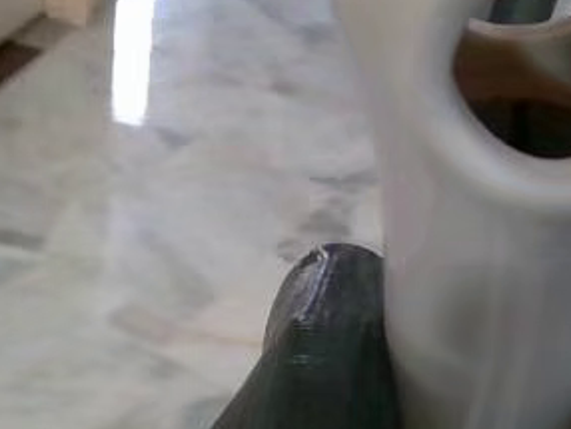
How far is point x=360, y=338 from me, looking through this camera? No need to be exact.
7 cm from the camera.
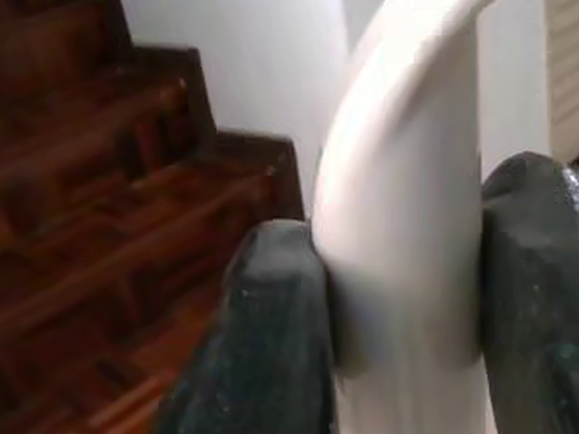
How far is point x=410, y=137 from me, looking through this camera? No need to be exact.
7 cm from the camera.
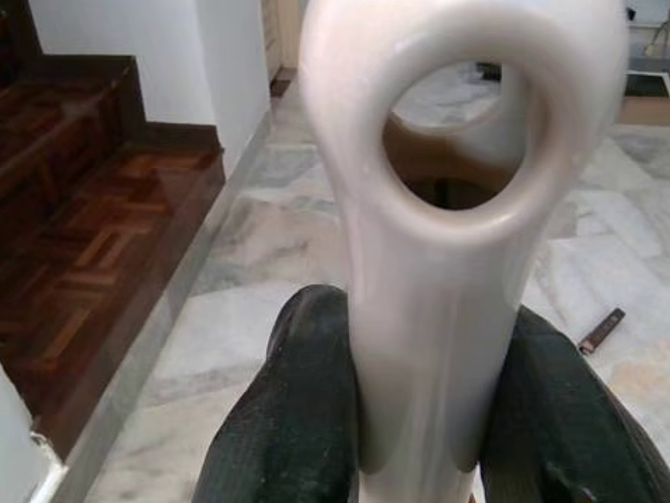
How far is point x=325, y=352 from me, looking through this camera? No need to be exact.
7 cm from the camera.
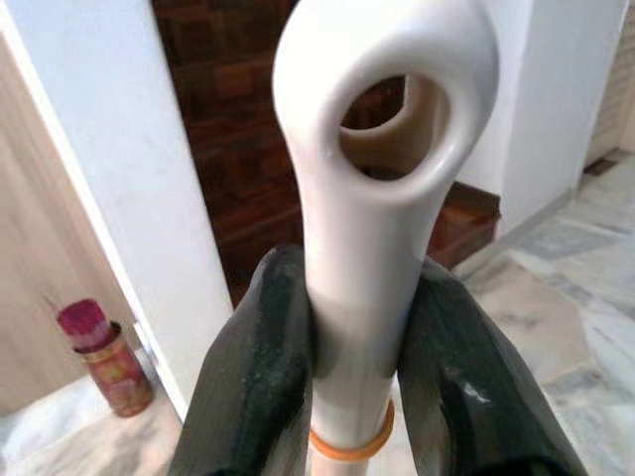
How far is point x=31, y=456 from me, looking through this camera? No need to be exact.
93 cm from the camera.
